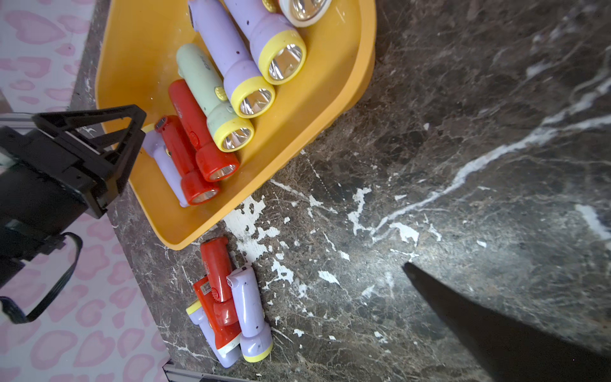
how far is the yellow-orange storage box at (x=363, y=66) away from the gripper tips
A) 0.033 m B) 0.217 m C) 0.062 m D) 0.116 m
D
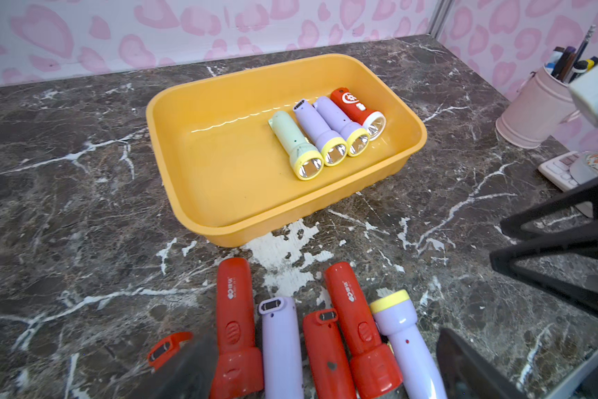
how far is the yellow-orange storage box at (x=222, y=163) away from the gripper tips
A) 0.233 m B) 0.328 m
B
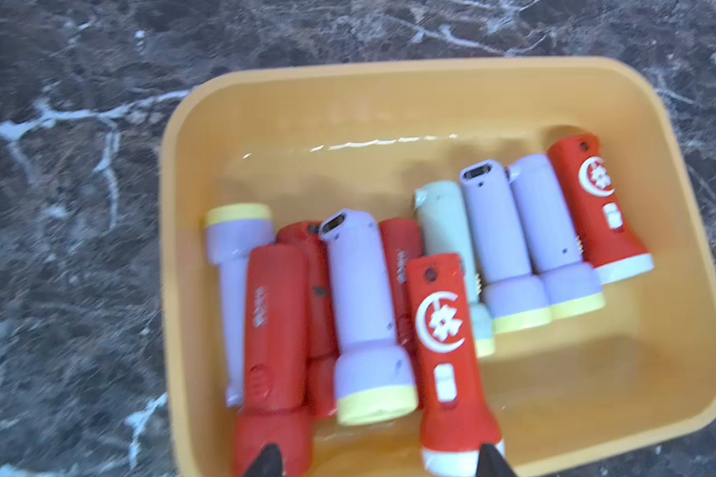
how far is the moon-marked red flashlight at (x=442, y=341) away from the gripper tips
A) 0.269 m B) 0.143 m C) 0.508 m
B
